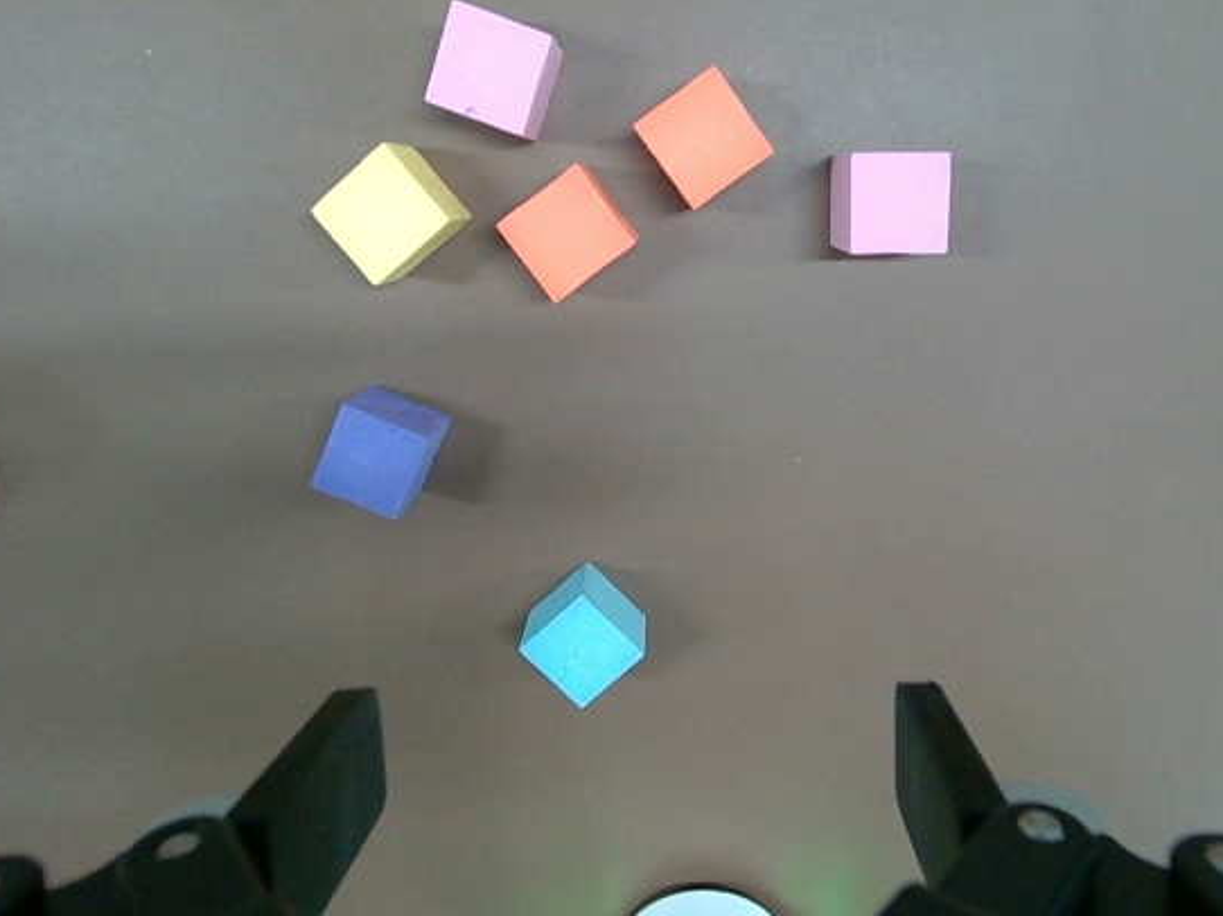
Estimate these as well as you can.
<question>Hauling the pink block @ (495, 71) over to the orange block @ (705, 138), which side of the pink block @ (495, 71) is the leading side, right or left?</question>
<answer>right</answer>
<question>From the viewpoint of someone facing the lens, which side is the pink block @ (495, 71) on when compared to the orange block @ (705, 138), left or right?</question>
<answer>right</answer>
